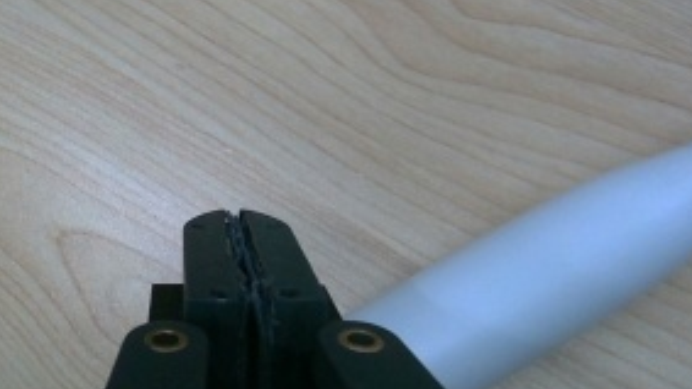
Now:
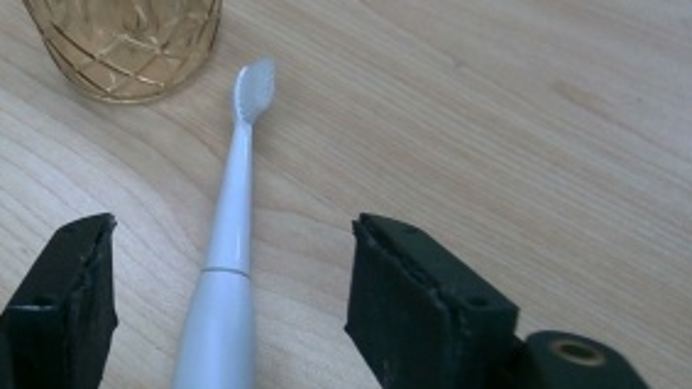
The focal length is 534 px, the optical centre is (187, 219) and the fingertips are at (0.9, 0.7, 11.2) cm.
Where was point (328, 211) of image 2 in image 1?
[583, 25]
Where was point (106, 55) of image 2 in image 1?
out of view
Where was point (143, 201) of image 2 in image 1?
[328, 15]
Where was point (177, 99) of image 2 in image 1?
out of view
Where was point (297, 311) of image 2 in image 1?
[552, 138]
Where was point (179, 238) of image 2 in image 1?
[378, 53]
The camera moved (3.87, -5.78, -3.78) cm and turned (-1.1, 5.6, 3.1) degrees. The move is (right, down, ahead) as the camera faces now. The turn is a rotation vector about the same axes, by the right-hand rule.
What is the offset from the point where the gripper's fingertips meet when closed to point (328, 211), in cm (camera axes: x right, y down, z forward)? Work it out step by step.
Same point in image 1: (583, 25)
Lens distortion: small
Corrected for the turn = (583, 25) rotated by (1.1, -5.6, -3.1) degrees = (499, 7)
Shift in y = 7 - 211 = -204 px
Pixels from centre = 7 - 219 = -212 px
Depth = (focal length * move down - pixels from centre * move ahead) / shift = (534 * (-5.78) - (-212) * (-3.78)) / (-204) = (-3086.52 - 801.36) / (-204) = -3887.88 / (-204) = 19.1 cm
Right of the camera = (x - centre x) * depth / focal length = (328 - 187) * 19.1 / 534 = 5.0 cm
Down from the camera = (y - centre y) * depth / focal length = (211 - 219) * 19.1 / 534 = -0.3 cm
Offset = (right, down, depth) - fingertips = (5.0, -0.3, 19.1) - (0.9, 0.7, 11.2) = (4.1, -1.0, 7.9) cm
Between the fingers? no
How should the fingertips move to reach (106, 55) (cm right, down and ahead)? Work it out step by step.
Same point in image 1: out of view, so can't triangulate
Estimated depth ~ 18.7 cm
Right of the camera = (x - centre x) * depth / focal length = (106 - 187) * 18.7 / 534 = -2.8 cm
Down from the camera = (y - centre y) * depth / focal length = (55 - 219) * 18.7 / 534 = -5.7 cm
Offset = (right, down, depth) - fingertips = (-2.8, -5.7, 18.7) - (0.9, 0.7, 11.2) = (-3.7, -6.4, 7.5) cm
Between the fingers? no
